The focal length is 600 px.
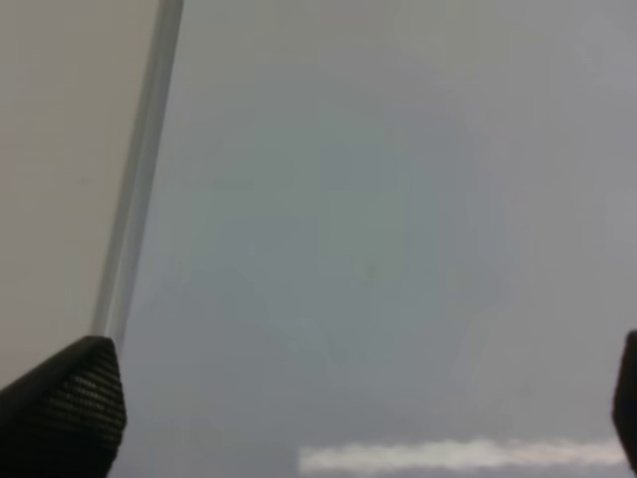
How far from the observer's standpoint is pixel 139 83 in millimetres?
343

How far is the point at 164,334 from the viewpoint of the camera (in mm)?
289

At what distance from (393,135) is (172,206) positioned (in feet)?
0.397

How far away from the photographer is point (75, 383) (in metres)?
0.100

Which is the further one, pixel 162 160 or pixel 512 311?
pixel 162 160

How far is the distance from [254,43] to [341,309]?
0.545 ft

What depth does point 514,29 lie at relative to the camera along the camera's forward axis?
1.103 ft

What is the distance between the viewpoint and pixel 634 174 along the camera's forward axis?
0.976 ft

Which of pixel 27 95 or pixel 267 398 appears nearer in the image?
pixel 267 398

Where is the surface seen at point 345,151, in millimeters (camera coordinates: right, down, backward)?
(15, -44, -317)

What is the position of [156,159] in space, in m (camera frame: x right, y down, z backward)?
(-0.085, -0.040, -0.323)

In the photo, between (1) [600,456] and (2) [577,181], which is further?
(2) [577,181]

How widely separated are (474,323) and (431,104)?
120 millimetres

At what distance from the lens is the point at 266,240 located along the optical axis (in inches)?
11.93

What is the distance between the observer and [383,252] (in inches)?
11.57

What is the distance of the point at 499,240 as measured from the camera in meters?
0.290

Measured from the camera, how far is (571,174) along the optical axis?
30.0cm

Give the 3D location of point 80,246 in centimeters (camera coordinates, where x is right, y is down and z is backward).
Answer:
(-11.9, 0.5, -30.5)

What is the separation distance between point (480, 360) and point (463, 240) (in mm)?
58

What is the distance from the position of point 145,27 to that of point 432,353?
0.247 m

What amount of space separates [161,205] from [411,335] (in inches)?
5.62
